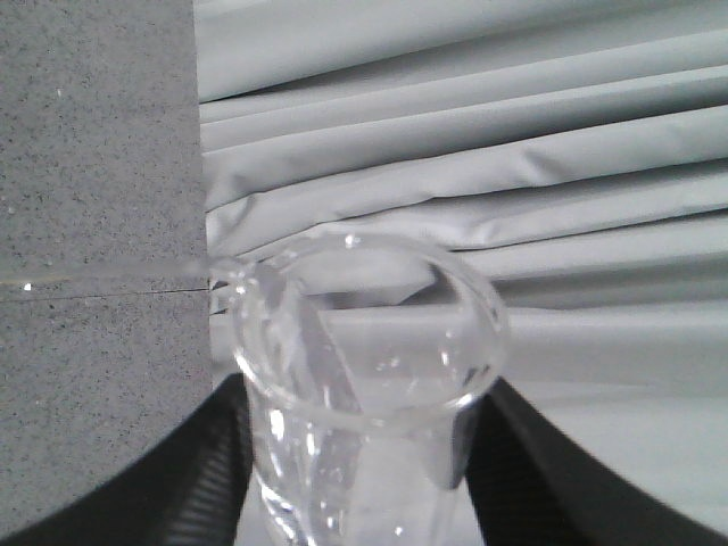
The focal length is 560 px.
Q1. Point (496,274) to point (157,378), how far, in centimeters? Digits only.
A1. 32.3

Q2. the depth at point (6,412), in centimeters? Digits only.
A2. 35.7

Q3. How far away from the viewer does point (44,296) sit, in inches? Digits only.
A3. 15.5

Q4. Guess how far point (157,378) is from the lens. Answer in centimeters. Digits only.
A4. 50.9

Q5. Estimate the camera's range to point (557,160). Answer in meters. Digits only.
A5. 0.500

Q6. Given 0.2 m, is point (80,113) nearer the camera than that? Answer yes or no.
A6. no

